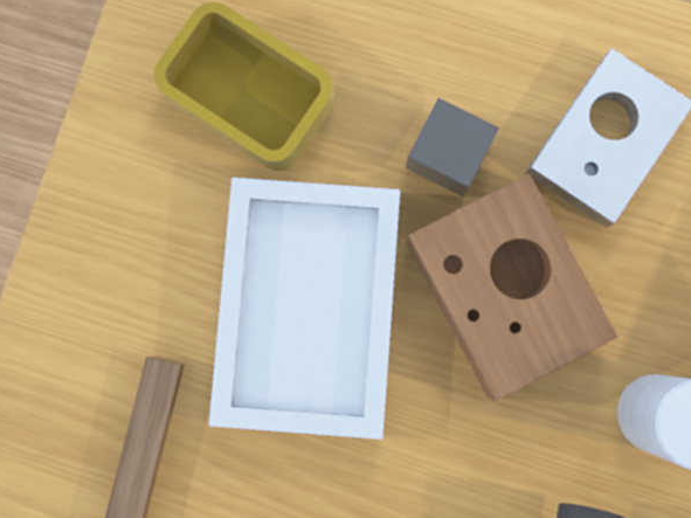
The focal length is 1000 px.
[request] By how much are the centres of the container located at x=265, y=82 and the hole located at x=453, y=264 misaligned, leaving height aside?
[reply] 0.126 metres
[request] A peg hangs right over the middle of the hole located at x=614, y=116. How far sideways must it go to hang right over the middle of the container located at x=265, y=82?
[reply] 0.170 metres
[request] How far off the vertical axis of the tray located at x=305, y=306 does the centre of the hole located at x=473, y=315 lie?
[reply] 0.074 metres
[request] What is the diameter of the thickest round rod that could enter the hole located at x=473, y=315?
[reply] 0.006 metres
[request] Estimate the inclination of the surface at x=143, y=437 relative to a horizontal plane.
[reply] 0°
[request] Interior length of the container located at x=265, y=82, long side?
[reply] 0.064 metres
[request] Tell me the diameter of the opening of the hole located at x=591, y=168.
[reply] 0.007 metres
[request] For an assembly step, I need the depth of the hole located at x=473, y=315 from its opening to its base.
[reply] 0.010 metres
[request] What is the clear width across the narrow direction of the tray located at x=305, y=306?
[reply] 0.059 metres
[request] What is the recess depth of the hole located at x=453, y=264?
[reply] 0.006 metres
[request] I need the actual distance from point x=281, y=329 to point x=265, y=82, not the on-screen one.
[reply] 0.116 metres
